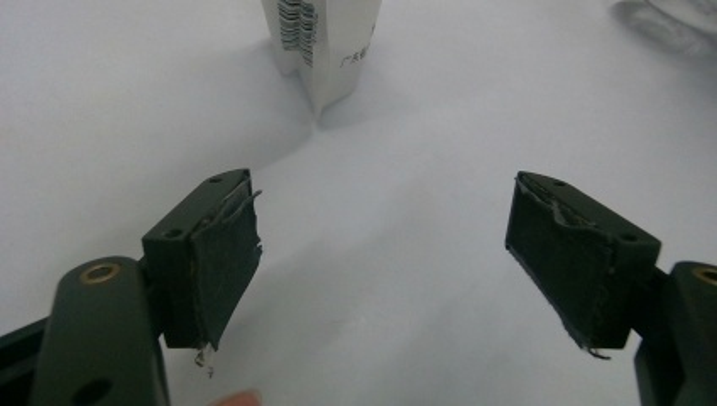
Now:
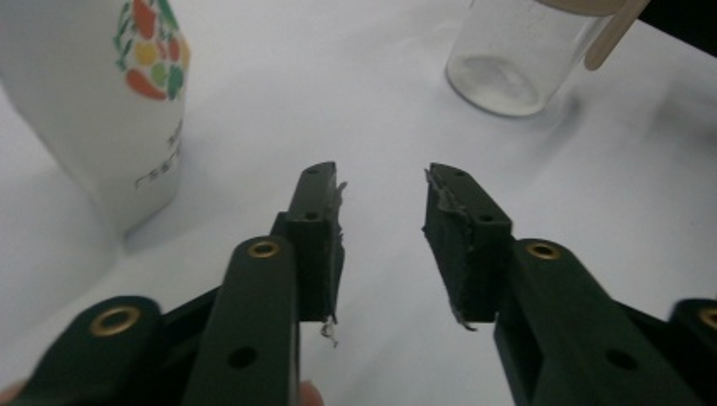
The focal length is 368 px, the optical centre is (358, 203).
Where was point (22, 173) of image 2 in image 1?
[223, 48]
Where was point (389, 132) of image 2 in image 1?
[542, 66]
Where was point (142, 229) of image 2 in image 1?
[330, 110]
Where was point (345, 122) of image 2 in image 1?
[500, 50]
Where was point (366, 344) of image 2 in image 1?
hidden
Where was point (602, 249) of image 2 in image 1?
out of view
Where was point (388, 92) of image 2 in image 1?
[537, 29]
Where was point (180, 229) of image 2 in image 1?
[363, 116]
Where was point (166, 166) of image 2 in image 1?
[363, 53]
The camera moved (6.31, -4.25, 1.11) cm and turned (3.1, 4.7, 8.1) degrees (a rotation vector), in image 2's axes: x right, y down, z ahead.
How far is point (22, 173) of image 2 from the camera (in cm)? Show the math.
Same point in image 1: (223, 48)
Lens distortion: small
Corrected for the turn = (223, 48) rotated by (-3.1, -4.7, -8.1) degrees = (171, 89)
Shift in x = 171 - 22 = 149 px
Pixels from centre = 171 - 358 = -187 px
Depth = (focal length * move right - pixels from centre * move ahead) / shift = (368 * 6.31 - (-187) * 1.11) / 149 = (2322.08 - (-207.57)) / 149 = 2529.65 / 149 = 17.0 cm
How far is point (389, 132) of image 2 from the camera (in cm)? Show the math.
Same point in image 1: (542, 66)
Lens distortion: small
Corrected for the turn = (542, 66) rotated by (-3.1, -4.7, -8.1) degrees = (484, 71)
Shift in x = 484 - 389 = 95 px
Pixels from centre = 484 - 358 = 126 px
Depth = (focal length * move right - pixels from centre * move ahead) / shift = (368 * 6.31 - 126 * 1.11) / 95 = (2322.08 - 139.86) / 95 = 2182.22 / 95 = 23.0 cm
